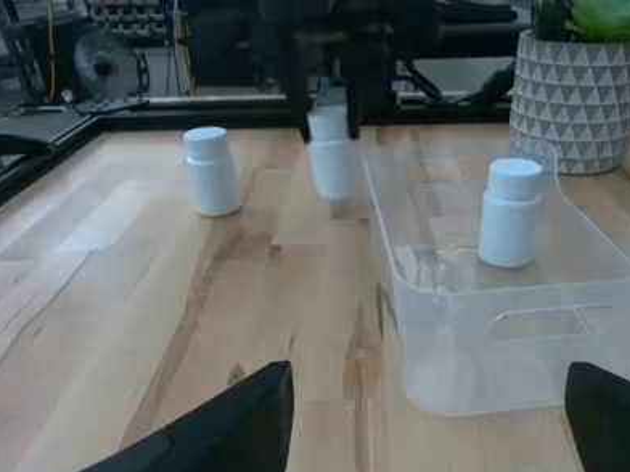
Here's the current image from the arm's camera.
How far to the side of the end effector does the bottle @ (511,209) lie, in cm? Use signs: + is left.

-8.1

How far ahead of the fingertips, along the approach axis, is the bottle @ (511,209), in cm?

28.1

